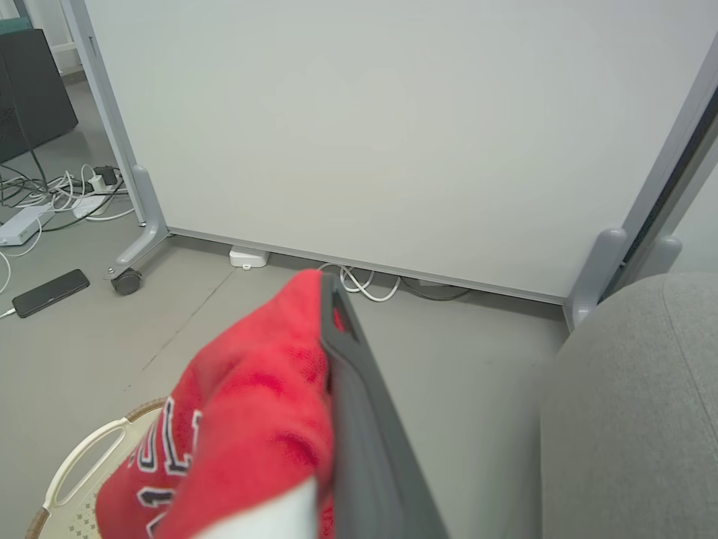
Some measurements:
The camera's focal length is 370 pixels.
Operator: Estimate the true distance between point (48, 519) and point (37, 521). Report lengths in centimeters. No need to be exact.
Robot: Close to 1 cm.
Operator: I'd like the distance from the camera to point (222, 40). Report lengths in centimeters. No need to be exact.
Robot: I'd estimate 57 cm.
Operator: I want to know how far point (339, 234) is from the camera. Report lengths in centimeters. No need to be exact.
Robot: 75 cm from the camera.
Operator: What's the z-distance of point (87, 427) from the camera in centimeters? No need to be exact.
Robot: Somewhere near 54 cm.
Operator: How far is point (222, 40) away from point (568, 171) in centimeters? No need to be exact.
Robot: About 58 cm apart.
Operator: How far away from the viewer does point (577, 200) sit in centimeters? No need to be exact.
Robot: Somewhere near 60 cm.
